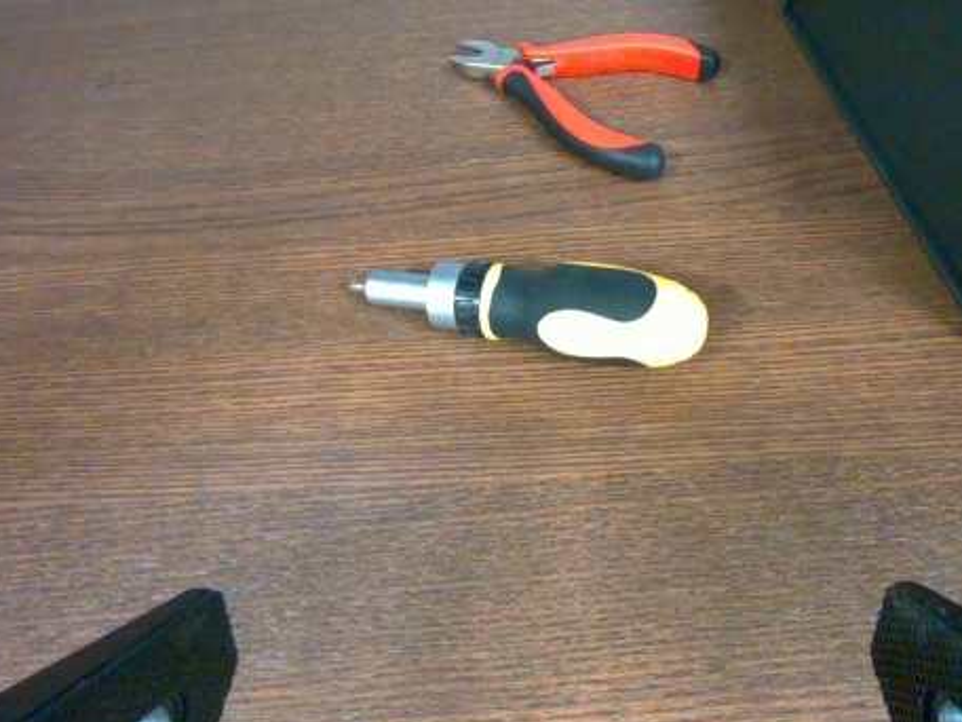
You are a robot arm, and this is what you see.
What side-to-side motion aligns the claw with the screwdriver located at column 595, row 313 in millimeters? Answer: right: 11 mm
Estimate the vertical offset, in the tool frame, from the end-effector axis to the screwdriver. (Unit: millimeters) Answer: up: 3 mm
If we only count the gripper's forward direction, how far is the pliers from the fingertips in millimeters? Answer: 237 mm
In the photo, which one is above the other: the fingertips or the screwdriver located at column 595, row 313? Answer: the screwdriver located at column 595, row 313
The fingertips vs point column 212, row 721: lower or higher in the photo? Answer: higher
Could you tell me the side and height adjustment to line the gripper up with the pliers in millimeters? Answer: right: 42 mm; up: 70 mm
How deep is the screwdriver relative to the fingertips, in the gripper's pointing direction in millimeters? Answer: 115 mm
